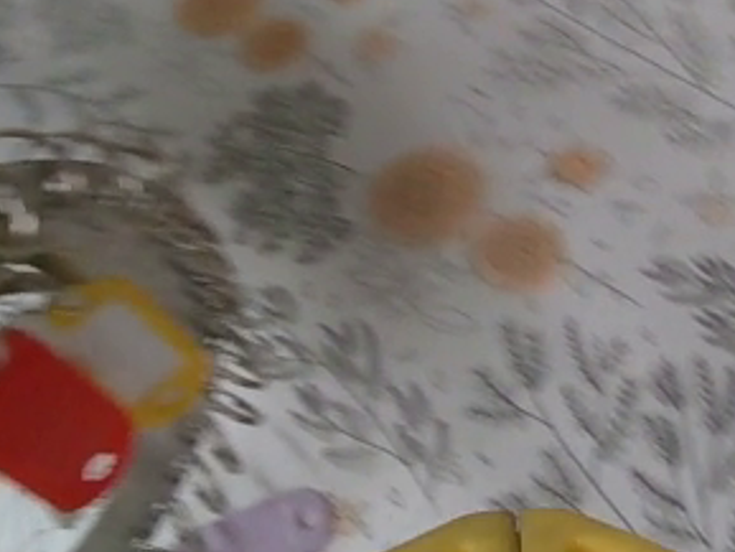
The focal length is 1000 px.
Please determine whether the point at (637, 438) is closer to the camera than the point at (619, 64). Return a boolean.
true

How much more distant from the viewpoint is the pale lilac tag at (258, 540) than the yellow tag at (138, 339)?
89mm

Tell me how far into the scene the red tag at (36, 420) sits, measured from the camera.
197mm

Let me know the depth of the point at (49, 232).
191mm

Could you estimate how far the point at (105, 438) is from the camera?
208mm

